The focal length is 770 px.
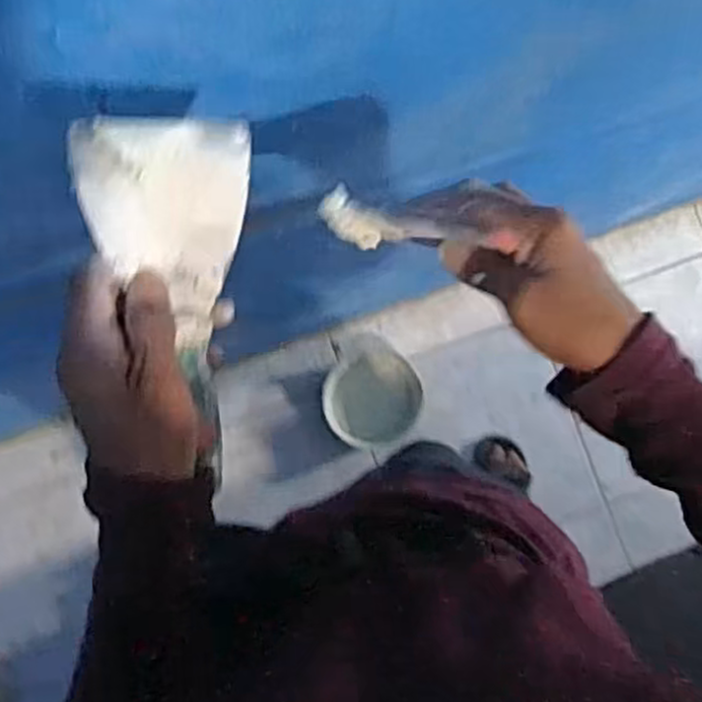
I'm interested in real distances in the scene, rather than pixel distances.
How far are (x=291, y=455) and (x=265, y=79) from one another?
1126 millimetres

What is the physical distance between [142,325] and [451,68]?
31.8cm

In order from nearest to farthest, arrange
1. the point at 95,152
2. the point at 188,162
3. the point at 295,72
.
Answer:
1. the point at 95,152
2. the point at 188,162
3. the point at 295,72

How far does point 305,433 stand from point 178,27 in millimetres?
1175

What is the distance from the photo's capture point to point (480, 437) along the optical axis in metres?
1.56

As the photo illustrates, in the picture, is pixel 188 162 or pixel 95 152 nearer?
pixel 95 152

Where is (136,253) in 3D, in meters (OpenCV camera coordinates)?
(-0.108, -0.048, 0.393)

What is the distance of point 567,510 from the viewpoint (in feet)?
5.00

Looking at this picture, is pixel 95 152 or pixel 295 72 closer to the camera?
pixel 95 152

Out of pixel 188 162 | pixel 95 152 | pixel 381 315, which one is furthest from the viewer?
pixel 381 315

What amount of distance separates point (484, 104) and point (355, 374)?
2.994 feet

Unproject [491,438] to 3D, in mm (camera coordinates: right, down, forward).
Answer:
(274, 170, 1482)

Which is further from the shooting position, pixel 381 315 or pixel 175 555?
pixel 381 315

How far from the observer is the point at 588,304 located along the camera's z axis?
0.39 m

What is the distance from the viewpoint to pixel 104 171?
0.37 meters

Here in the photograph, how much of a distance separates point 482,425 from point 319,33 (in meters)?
1.19

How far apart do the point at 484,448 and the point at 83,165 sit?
121.0 cm

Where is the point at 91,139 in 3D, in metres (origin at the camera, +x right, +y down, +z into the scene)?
(-0.119, -0.097, 0.363)

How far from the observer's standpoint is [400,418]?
56.50 inches

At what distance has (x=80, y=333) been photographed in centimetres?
37.2

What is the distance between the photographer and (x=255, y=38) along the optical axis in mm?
437

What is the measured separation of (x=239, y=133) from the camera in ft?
1.36

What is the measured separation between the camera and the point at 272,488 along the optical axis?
4.700 feet
